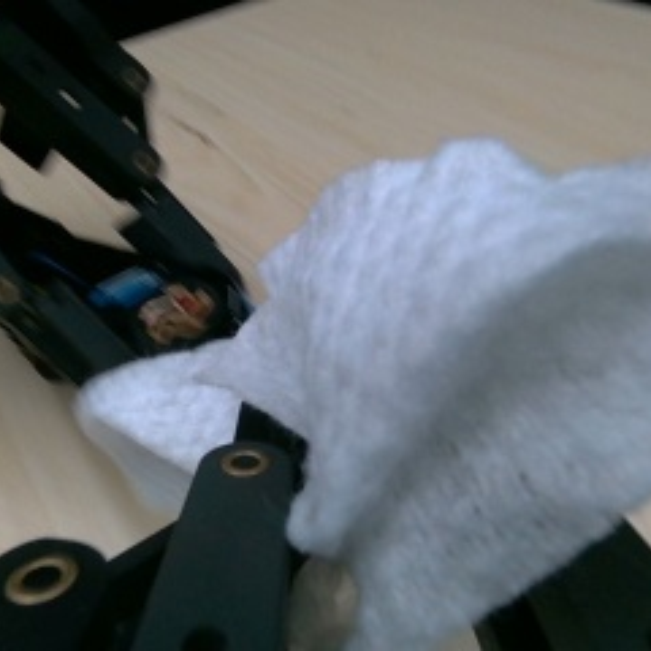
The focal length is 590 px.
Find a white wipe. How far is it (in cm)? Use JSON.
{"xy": [516, 370], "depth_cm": 6.1}
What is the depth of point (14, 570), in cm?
6.0
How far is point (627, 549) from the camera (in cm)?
6.1
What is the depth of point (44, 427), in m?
0.214
